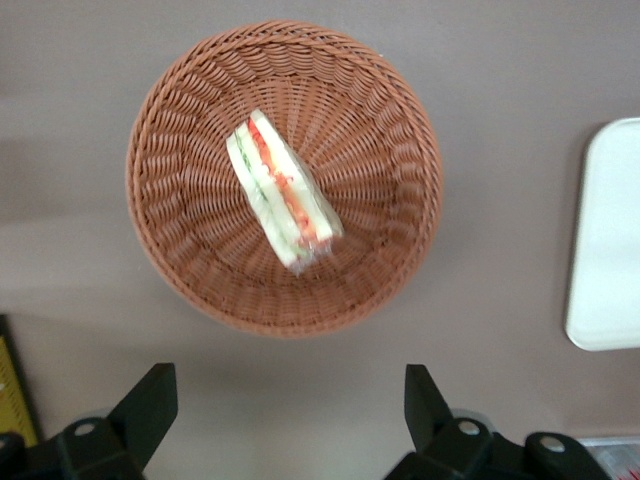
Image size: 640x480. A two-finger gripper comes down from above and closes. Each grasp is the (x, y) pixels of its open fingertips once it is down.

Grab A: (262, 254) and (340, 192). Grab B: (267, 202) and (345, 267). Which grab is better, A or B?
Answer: A

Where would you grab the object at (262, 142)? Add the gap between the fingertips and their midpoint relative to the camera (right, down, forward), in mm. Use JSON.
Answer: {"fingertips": [[254, 230], [325, 190]], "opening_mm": 67, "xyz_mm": [-27, -28, 317]}

